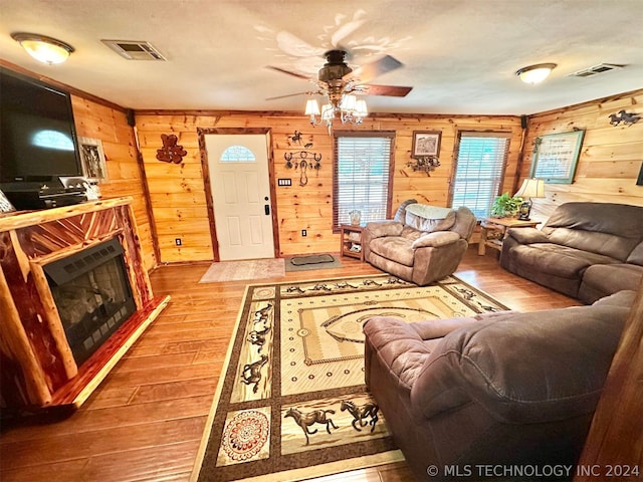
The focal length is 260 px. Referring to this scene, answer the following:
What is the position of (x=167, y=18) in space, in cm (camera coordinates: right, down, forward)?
(-88, -127, 149)

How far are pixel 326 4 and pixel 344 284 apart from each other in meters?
2.70

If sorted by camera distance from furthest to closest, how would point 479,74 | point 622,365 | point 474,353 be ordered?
point 479,74
point 474,353
point 622,365

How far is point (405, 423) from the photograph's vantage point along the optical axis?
118 centimetres

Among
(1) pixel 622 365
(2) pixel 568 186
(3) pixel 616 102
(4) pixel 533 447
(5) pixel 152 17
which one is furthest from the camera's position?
(2) pixel 568 186

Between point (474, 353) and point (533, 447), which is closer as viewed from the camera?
point (474, 353)

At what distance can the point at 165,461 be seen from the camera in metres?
1.37

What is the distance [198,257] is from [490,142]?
17.8 feet

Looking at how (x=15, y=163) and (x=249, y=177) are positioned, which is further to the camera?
(x=249, y=177)

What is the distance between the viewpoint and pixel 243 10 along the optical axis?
1.44 metres

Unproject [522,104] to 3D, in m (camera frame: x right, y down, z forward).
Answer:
(2.91, -1.96, 3.78)

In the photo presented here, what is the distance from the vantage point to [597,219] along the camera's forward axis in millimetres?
3264

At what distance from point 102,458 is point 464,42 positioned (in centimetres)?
338

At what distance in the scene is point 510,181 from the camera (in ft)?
15.9

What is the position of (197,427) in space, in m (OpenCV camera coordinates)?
(-0.73, 1.10, 1.55)

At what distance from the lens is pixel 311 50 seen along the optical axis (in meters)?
1.91

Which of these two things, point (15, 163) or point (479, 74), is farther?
point (479, 74)

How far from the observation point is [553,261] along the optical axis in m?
3.06

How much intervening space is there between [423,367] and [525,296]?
285 cm

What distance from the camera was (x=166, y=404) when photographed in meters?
1.71

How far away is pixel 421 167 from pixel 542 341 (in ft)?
14.2

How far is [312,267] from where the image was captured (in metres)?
3.99

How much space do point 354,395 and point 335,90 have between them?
221cm
